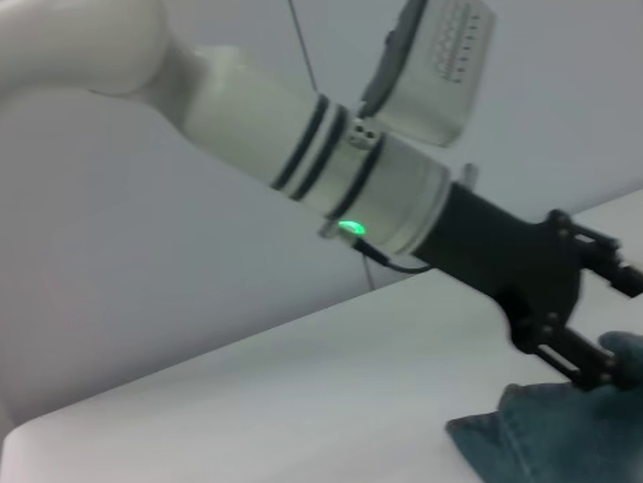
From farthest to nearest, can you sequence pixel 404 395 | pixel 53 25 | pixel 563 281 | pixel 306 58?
pixel 306 58
pixel 404 395
pixel 563 281
pixel 53 25

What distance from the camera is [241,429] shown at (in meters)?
0.671

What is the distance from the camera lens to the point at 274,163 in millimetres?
419

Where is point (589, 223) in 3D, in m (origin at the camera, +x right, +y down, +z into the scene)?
(0.285, -0.019, 0.886)

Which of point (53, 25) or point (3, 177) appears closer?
point (53, 25)

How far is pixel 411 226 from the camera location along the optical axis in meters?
0.440

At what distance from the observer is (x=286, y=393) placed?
0.710 m

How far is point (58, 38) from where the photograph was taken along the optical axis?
38.1 cm

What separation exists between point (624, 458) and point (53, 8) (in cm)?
38.4

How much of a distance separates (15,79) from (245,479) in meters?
0.329

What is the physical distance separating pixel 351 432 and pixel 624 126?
501 millimetres

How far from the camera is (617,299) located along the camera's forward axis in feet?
2.293

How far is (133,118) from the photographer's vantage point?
0.777m

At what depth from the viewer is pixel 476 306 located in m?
0.771

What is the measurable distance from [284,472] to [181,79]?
30.4 cm

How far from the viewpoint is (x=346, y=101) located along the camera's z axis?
822 mm

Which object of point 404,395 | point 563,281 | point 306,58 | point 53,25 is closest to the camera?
point 53,25

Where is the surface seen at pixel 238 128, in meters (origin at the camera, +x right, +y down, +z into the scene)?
(-0.041, -0.056, 0.411)

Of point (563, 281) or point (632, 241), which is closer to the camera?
point (563, 281)

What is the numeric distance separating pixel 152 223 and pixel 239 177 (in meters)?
0.095

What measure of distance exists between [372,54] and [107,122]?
0.261 metres

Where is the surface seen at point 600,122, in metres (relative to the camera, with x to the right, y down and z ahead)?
(0.301, -0.128, 0.900)
